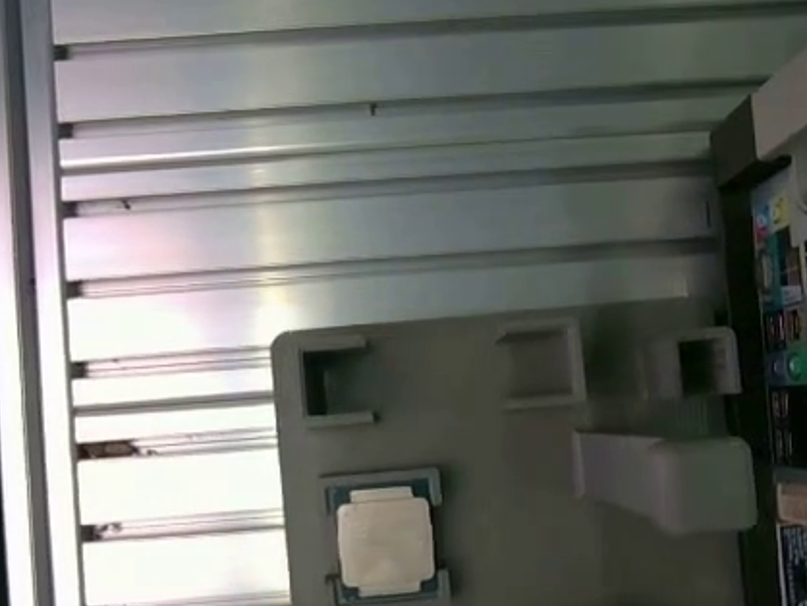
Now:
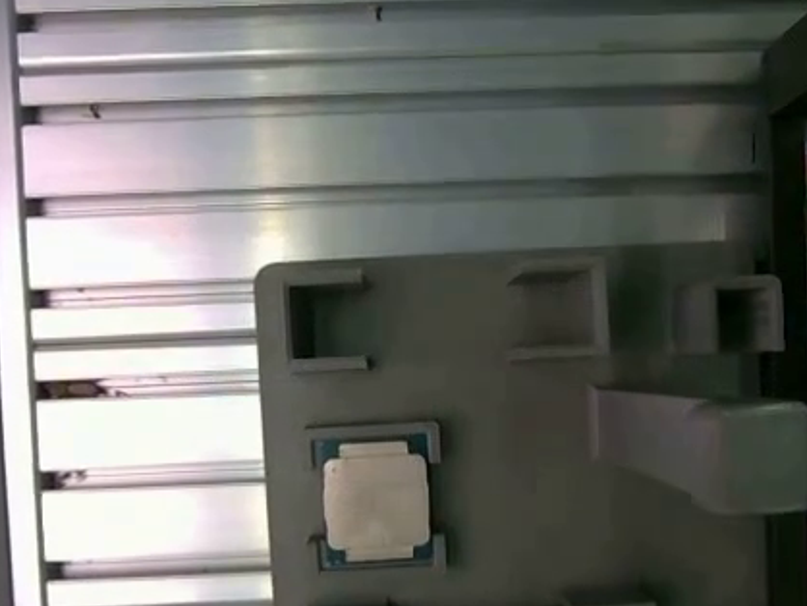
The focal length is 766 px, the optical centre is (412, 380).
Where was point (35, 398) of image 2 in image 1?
[76, 458]
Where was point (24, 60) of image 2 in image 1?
[64, 162]
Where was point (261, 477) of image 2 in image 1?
[280, 524]
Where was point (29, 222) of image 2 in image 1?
[70, 303]
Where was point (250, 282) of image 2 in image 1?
[266, 349]
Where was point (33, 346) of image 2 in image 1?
[74, 412]
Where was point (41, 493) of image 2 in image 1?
[82, 544]
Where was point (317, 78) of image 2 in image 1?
[323, 168]
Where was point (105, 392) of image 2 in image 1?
[137, 451]
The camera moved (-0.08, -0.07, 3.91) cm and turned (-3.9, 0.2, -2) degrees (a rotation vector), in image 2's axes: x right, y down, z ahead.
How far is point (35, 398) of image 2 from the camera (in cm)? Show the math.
Match in image 1: (76, 458)
Lens distortion: small
Corrected for the turn = (76, 458) rotated by (3.9, -0.2, 2) degrees = (73, 394)
Parallax in x = 73 - 35 = 38 px
Pixels from centre = 73 - 412 = -339 px
Depth = (focal length * move right - pixels from centre * move ahead) / parallax = (766 * (-0.08) - (-339) * 3.91) / 38 = (-61.28 - (-1325.49)) / 38 = 1264.21 / 38 = 33.3 cm
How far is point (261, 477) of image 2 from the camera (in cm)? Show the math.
Match in image 1: (280, 524)
Lens distortion: small
Corrected for the turn = (280, 524) rotated by (3.9, -0.2, 2) degrees = (275, 466)
Parallax in x = 275 - 261 = 14 px
Pixels from centre = 275 - 412 = -137 px
Depth = (focal length * move right - pixels from centre * move ahead) / parallax = (766 * (-0.08) - (-137) * 3.91) / 14 = (-61.28 - (-535.67)) / 14 = 474.39 / 14 = 33.9 cm
